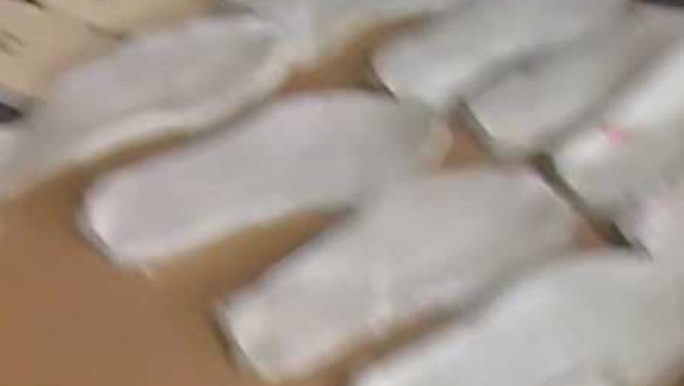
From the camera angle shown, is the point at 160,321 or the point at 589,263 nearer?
the point at 160,321

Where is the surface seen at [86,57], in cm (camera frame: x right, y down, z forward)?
(-20.9, -11.1, 70.4)

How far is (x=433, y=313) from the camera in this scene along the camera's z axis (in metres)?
0.61

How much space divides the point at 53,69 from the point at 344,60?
0.787 ft

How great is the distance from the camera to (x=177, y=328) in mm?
573

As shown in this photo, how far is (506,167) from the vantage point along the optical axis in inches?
27.77

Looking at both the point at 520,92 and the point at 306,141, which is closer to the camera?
the point at 306,141

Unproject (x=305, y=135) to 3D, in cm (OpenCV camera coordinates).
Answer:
(-2.9, -4.5, 68.0)

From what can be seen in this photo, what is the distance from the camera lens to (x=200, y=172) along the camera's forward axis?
0.64m

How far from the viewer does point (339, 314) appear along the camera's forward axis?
1.960 feet

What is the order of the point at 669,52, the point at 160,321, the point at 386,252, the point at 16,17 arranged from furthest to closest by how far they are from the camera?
the point at 669,52
the point at 16,17
the point at 386,252
the point at 160,321

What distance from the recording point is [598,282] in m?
0.65

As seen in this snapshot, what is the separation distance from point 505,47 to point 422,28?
2.87 inches

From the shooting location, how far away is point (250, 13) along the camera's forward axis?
0.75m

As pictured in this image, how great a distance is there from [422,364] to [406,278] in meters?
0.06

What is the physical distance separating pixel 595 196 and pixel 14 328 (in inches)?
17.25

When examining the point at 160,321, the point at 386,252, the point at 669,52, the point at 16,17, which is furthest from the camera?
the point at 669,52

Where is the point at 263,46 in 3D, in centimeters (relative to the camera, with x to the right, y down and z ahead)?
(-6.6, -12.2, 72.6)

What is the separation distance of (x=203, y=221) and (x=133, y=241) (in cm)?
5.2

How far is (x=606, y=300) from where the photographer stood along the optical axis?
2.119 feet

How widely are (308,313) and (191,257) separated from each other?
0.09 metres

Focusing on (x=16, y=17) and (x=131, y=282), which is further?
(x=16, y=17)

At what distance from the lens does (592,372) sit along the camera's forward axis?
2.012 ft
